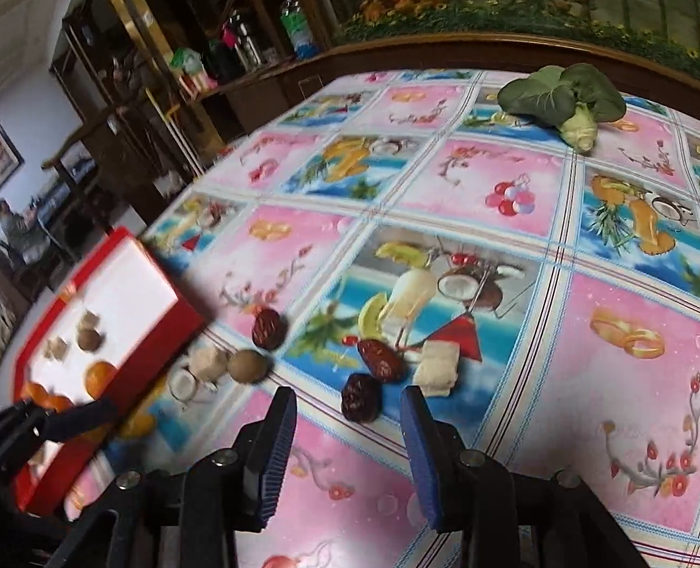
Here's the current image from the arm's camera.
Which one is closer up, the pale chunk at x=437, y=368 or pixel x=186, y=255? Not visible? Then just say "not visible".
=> The pale chunk at x=437, y=368.
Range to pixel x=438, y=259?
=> Roughly 21.2 cm.
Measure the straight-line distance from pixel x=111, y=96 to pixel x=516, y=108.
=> Roughly 386.8 cm.
